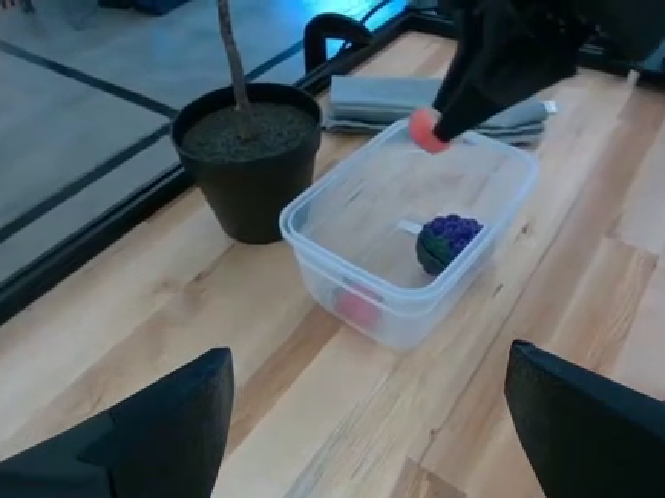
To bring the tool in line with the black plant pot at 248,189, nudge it left.
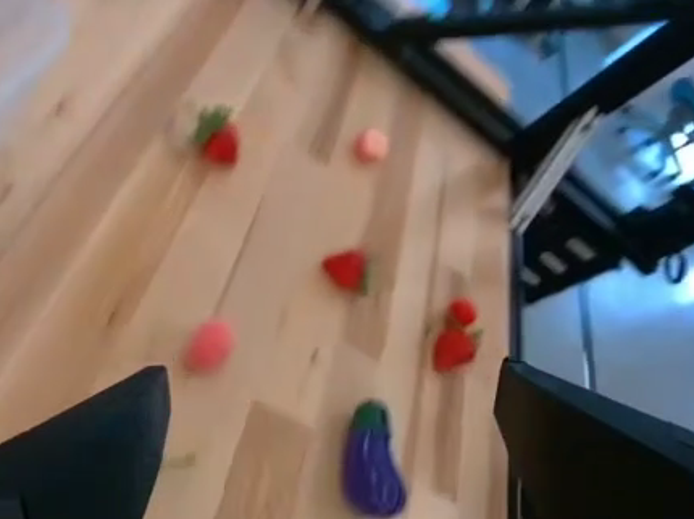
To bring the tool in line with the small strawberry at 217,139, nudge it left.
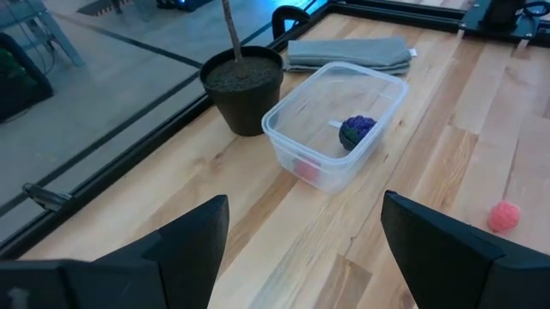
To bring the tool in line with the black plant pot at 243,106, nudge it left.
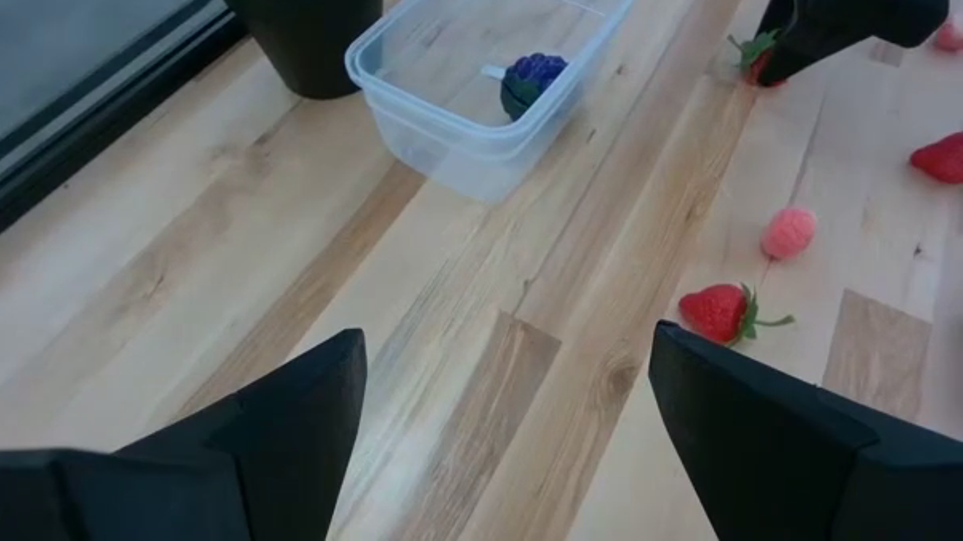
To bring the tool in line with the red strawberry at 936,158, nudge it right.
